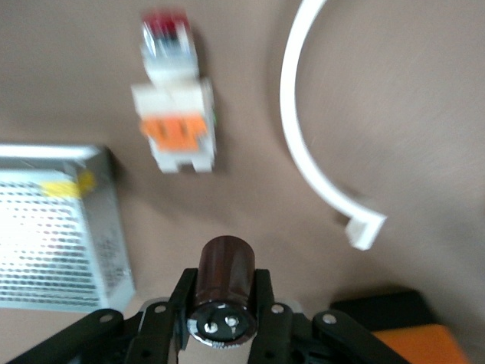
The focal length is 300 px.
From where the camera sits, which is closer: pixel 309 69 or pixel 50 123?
pixel 309 69

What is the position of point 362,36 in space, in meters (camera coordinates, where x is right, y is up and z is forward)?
(0.064, 0.077, 0.157)

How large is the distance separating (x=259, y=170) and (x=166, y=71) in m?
0.081

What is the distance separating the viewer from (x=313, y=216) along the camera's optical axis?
20.2 centimetres

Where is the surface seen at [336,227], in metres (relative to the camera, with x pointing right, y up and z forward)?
(0.065, -0.031, 0.204)

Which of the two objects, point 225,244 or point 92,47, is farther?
point 92,47

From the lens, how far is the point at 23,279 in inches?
8.04

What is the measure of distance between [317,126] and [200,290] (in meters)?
0.114

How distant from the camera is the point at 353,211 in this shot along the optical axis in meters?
0.170

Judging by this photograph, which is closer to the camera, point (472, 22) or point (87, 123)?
point (472, 22)

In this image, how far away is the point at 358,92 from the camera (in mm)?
168

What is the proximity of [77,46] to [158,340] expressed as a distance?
0.557ft

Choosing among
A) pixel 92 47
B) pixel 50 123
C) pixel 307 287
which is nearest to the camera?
pixel 92 47

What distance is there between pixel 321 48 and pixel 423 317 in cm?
19.0

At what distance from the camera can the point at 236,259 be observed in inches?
5.59

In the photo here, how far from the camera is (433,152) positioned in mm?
177

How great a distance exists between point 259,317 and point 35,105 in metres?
0.190

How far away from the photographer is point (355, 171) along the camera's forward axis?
187mm

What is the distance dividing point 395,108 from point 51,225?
0.216m

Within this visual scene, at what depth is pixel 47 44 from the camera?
17.7 centimetres

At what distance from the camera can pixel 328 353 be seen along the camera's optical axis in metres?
0.103

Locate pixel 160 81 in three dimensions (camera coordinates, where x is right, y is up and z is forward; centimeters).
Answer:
(-4.2, 5.2, 15.2)

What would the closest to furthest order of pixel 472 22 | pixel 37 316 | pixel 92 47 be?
pixel 472 22 < pixel 92 47 < pixel 37 316
